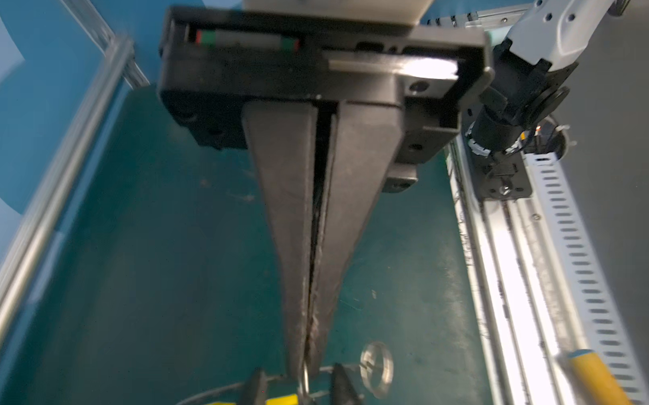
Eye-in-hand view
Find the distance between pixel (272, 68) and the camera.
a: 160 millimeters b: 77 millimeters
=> b
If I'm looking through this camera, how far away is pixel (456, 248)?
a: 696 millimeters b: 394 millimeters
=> b
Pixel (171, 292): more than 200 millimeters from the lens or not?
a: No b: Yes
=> b
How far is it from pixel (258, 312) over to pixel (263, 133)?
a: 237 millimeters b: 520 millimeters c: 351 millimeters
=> c
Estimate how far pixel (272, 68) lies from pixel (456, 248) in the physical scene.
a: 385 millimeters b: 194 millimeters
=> a
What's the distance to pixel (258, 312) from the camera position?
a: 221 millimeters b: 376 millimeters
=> b
